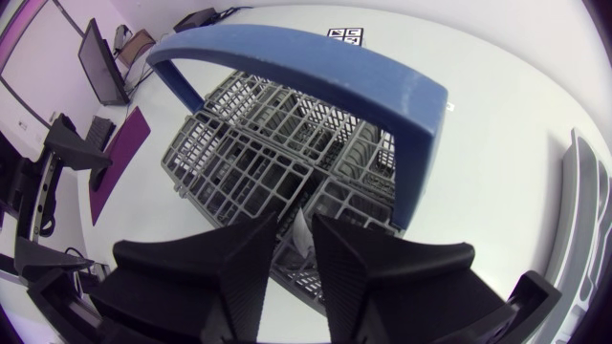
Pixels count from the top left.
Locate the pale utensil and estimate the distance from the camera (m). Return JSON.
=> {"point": [298, 232], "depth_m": 0.120}
